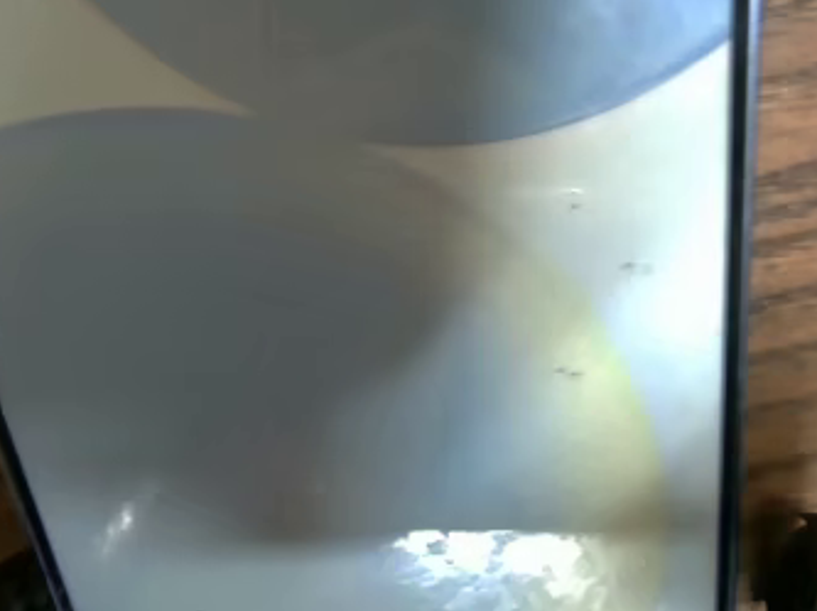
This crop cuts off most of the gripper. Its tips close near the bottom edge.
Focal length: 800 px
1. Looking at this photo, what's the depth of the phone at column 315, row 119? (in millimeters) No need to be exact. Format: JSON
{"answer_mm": 66}
